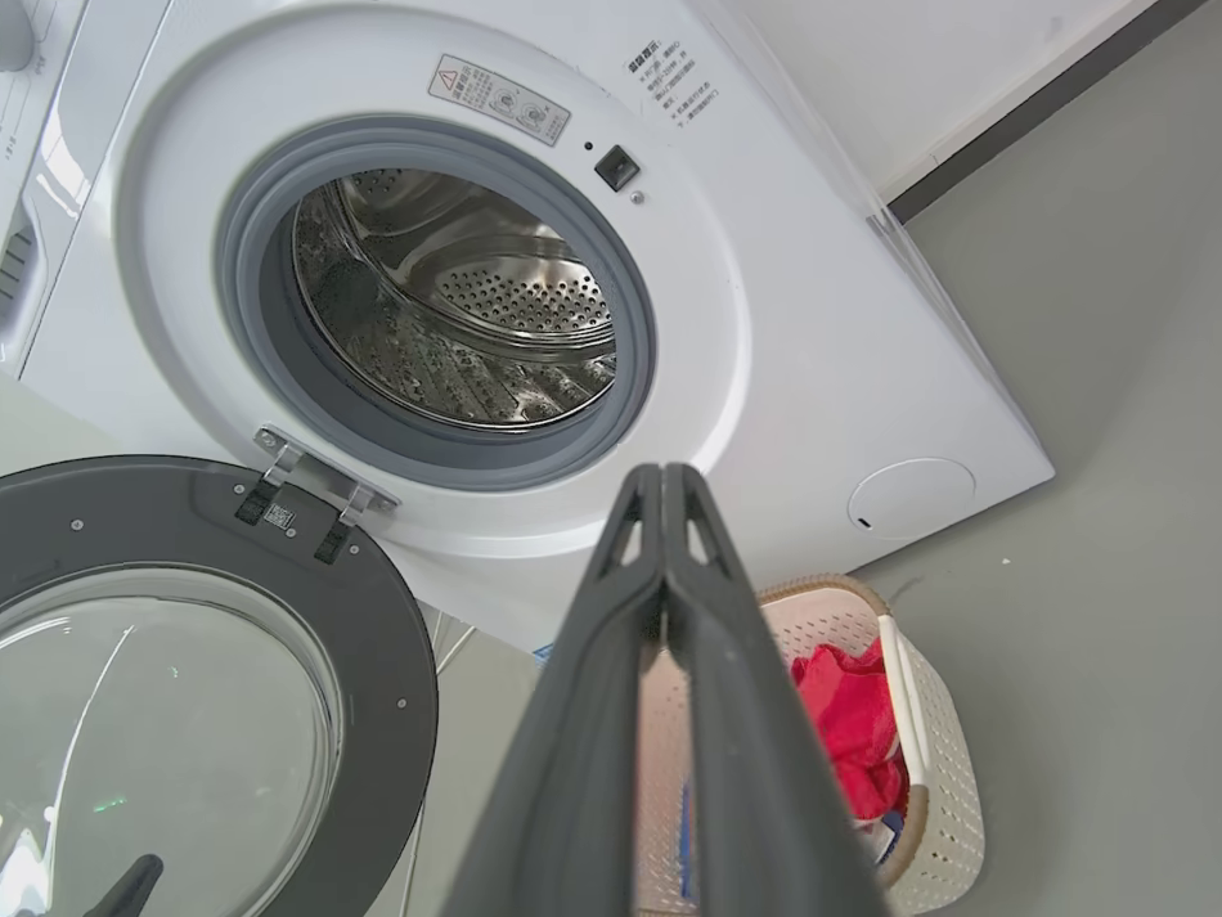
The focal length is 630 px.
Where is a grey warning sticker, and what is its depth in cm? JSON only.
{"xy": [498, 99], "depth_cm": 38.7}
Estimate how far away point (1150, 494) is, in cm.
52.9
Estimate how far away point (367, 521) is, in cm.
63.9
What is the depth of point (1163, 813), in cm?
41.1
